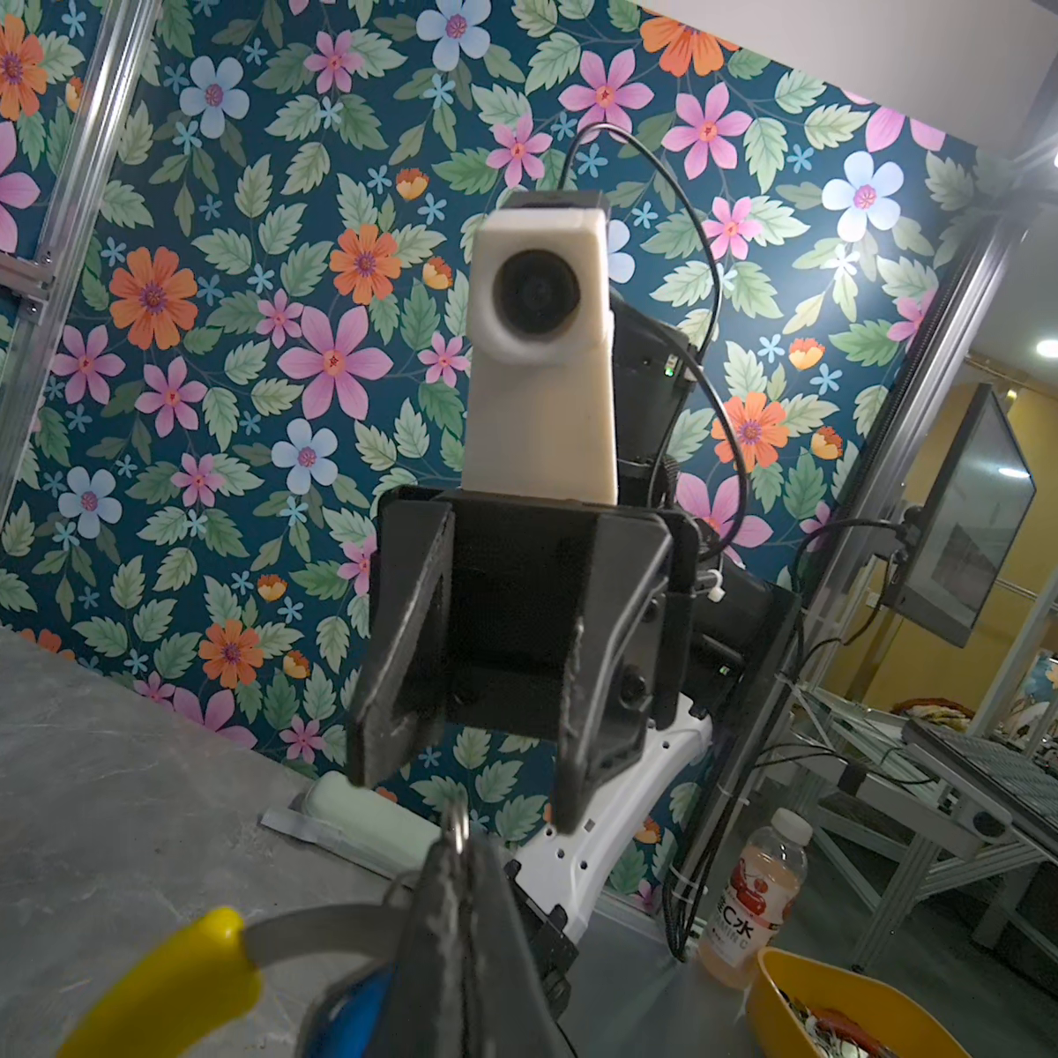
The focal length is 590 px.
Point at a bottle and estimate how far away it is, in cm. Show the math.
Position in the image: (768, 875)
Opposite edges: (719, 981), (797, 815)
Size in pixels = √((797 − 719)² + (981 − 815)²) = 183 px
Real size ≈ 19.9 cm
Depth = focal length × real size / size in pixels = 590 × 19.9 / 183 = 64.2 cm
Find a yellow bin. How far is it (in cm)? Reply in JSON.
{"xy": [821, 986], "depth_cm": 68.0}
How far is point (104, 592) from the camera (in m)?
0.80
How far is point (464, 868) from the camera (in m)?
0.08
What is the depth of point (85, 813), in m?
0.54
